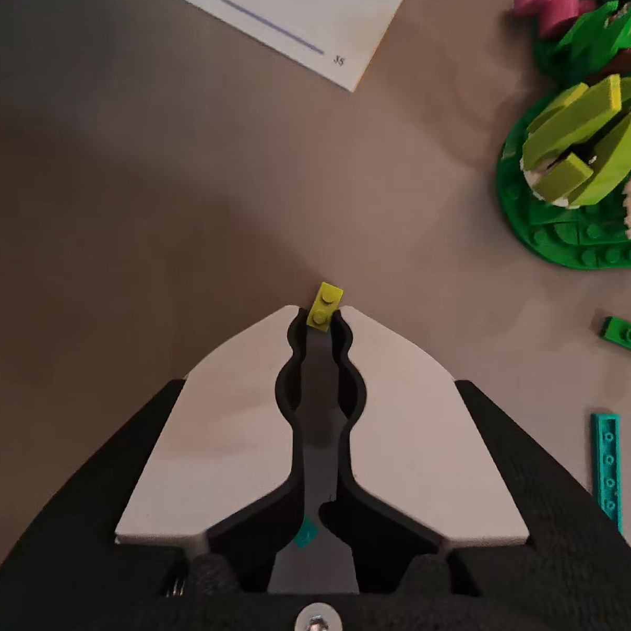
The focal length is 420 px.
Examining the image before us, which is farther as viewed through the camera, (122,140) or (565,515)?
(122,140)

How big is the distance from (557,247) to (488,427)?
94 mm

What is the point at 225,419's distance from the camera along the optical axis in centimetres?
8.4

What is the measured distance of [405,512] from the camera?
0.215ft

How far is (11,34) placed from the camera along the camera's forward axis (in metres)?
0.156

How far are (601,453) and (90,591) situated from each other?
157 mm

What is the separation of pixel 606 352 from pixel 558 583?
0.119 m

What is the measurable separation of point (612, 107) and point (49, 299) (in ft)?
0.574

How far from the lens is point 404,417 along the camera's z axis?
84 millimetres

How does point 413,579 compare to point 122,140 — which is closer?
point 413,579

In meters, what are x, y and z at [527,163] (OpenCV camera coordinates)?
(0.063, -0.045, 0.127)

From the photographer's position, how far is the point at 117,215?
0.152 metres

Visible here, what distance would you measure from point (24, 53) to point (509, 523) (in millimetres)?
203

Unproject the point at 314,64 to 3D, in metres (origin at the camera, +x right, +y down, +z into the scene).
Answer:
(0.000, -0.088, 0.155)

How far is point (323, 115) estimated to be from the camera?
154 millimetres

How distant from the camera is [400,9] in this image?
0.156 metres

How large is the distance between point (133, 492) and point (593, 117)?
12.8 cm

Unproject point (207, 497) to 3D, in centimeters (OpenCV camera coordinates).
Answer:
(-1.8, 3.0, 6.8)

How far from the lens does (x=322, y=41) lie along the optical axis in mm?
155

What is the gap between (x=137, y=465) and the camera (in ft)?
0.243
